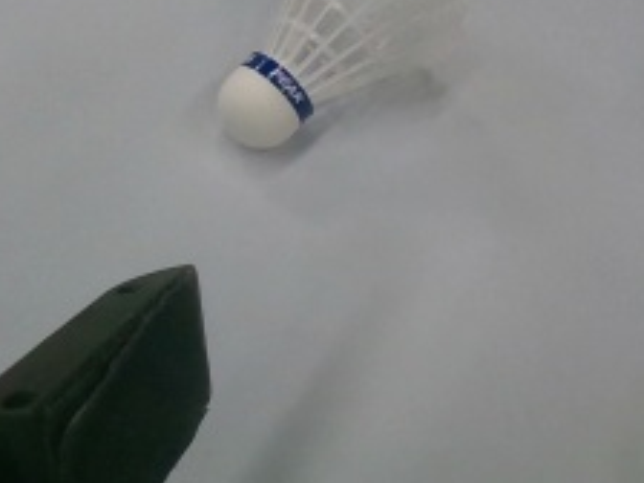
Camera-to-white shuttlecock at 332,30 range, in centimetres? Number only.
19.2
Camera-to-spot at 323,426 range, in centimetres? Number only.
16.7
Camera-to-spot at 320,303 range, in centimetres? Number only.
18.5
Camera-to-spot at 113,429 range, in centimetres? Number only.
7.2
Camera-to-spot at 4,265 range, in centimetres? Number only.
18.0
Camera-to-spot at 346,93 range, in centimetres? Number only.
20.7
